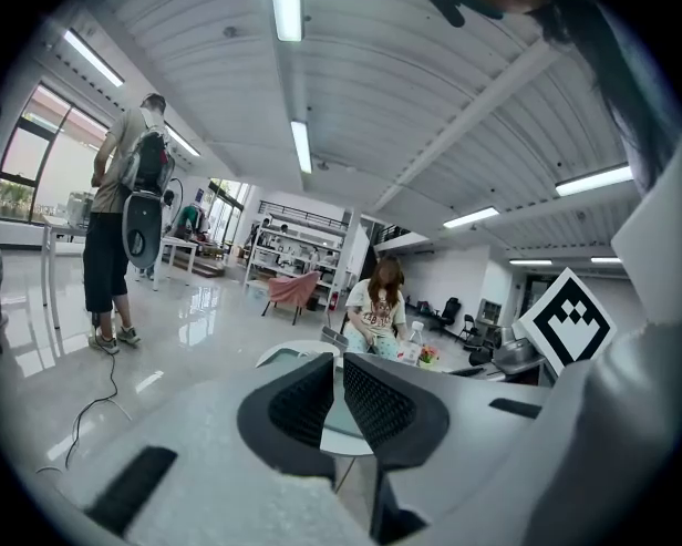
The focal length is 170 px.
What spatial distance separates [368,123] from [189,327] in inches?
123.67

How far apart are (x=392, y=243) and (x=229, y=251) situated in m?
5.474

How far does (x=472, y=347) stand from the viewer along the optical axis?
320.6cm

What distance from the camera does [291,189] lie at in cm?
384.7

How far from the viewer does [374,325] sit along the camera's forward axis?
4.060ft

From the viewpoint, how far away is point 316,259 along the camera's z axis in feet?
11.918

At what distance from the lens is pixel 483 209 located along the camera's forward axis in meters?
2.035

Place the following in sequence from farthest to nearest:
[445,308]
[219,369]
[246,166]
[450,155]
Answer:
[445,308] > [246,166] > [450,155] > [219,369]

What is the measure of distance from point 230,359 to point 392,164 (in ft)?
10.791

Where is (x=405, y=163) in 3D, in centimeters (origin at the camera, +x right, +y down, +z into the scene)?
(101.1, -169.8, 223.7)

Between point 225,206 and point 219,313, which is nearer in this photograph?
point 219,313

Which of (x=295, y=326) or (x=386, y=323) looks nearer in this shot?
(x=386, y=323)

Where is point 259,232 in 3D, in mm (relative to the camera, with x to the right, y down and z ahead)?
(-1761, -892, 3352)

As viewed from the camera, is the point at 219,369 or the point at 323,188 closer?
the point at 219,369

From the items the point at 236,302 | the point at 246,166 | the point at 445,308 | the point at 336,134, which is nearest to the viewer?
the point at 336,134

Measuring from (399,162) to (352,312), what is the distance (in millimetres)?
2408

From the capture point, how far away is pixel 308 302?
3.387 metres

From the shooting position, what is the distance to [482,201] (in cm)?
234.3

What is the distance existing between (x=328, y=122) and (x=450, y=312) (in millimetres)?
5323

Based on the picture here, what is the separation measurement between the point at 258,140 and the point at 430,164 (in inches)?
112.89

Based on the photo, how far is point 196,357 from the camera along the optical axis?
1026 mm

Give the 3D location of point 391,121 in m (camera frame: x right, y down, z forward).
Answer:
(0.613, -1.809, 1.548)

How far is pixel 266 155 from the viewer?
2.760m
